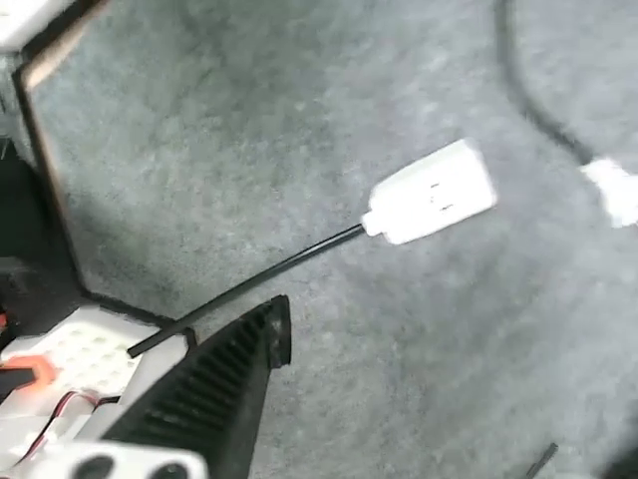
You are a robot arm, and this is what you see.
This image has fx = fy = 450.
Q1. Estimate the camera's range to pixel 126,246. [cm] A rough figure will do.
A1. 22 centimetres

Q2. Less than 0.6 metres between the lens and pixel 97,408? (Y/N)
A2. Y

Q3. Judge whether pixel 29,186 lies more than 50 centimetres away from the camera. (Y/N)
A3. N

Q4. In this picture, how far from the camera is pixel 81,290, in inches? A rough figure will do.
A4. 9 inches

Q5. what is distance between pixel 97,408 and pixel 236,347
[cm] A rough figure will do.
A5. 17 centimetres

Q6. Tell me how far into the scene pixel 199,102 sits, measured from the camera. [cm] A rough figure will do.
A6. 20 centimetres

